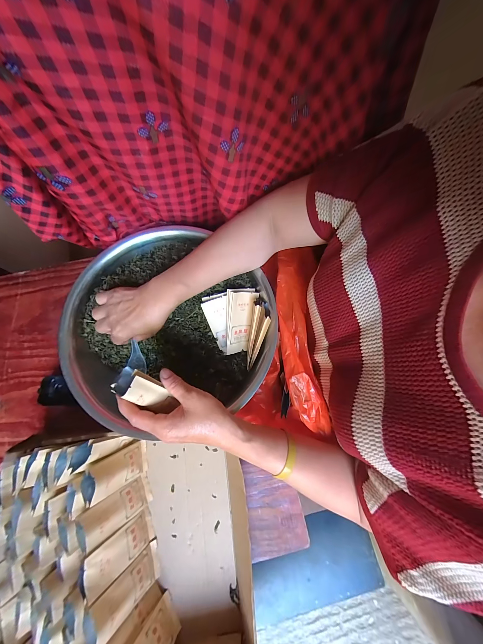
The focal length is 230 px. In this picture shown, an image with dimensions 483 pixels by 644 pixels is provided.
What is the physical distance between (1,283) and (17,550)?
0.469m

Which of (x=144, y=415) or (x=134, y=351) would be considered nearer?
(x=144, y=415)

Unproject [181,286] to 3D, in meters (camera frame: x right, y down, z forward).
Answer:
(-0.085, -0.050, 0.327)

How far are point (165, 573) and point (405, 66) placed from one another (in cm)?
72.4

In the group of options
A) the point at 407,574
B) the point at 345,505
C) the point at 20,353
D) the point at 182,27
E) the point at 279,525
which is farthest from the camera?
the point at 20,353

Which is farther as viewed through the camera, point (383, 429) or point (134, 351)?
point (134, 351)

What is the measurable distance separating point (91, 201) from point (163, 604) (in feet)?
1.982

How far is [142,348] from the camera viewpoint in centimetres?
43.0

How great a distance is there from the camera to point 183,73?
19.8cm

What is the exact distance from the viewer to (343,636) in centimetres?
81.5

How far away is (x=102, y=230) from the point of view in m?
0.376

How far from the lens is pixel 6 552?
0.983 ft

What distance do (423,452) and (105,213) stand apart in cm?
48.0

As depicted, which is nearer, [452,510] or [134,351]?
[452,510]

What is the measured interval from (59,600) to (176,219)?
57.4 cm

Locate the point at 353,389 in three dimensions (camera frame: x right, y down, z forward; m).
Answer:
(0.129, 0.077, 0.264)

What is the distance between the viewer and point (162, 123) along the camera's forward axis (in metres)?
0.262

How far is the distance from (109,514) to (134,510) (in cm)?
4.4

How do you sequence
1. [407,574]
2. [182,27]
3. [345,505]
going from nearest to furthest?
[182,27] < [407,574] < [345,505]

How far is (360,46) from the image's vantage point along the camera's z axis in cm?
20.0

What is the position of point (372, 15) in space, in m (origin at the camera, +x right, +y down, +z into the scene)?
(0.103, -0.243, 0.181)

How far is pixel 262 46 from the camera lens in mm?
197

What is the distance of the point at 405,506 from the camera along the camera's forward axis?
0.220m
